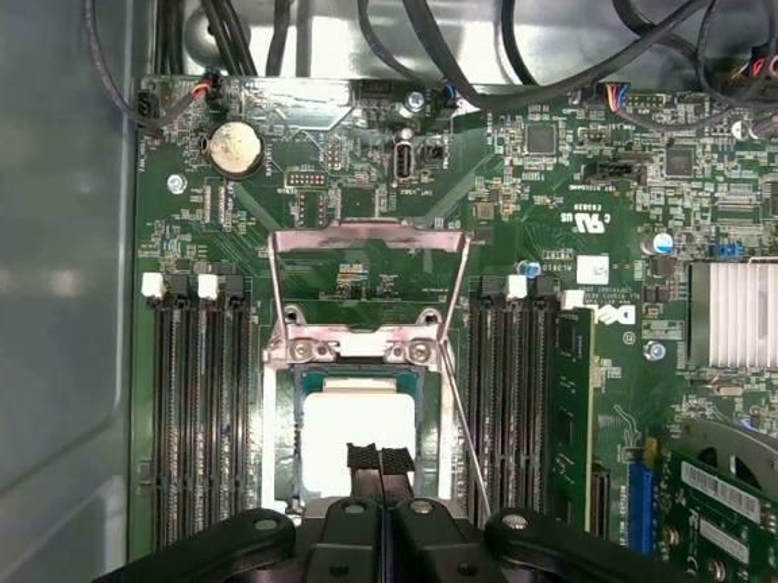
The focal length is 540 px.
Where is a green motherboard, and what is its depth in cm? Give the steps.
Pixel: (580, 204)
Edges: (134, 317), (688, 317)
Size in pixels = 688 - 134 = 554 px
Actual size ≈ 22.7 cm
Depth = focal length × actual size / size in pixels = 540 × 22.7 / 554 = 22.1 cm
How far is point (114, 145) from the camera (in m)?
0.200
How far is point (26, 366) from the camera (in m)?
0.146
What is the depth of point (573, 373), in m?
0.196
